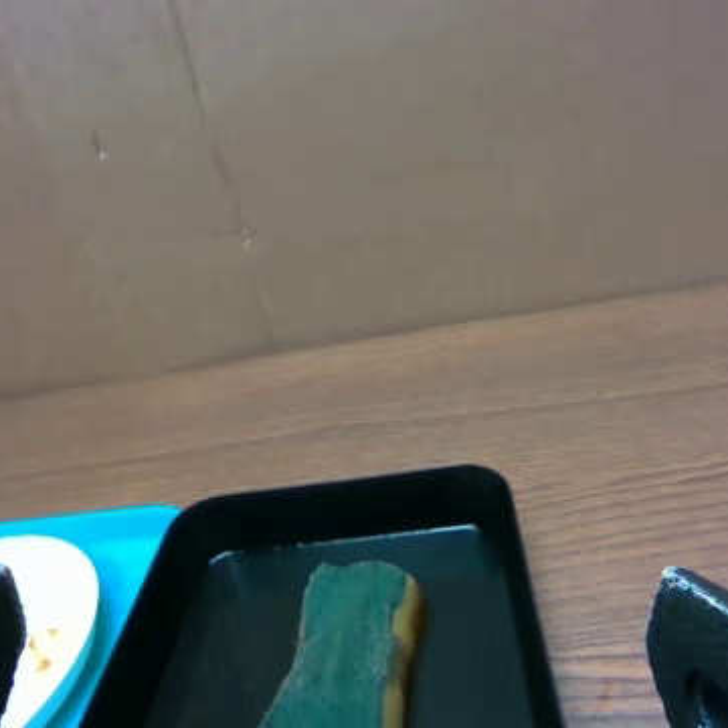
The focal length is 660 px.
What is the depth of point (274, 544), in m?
0.380
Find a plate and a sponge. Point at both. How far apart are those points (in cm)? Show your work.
Plate: at (51, 569), depth ≈ 38.9 cm
Sponge: at (362, 599), depth ≈ 30.0 cm
Gap across the image ≈ 18.2 cm
Depth gap = 38.9 - 30.0 = 8.9 cm
Straight-line distance = sqrt(gap across the image^2 + depth gap^2) = sqrt(18.2^2 + 8.9^2) = 20.3 cm
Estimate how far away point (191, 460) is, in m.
0.506
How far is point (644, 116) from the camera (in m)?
0.523
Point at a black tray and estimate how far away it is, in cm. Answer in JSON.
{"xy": [201, 660], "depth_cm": 32.0}
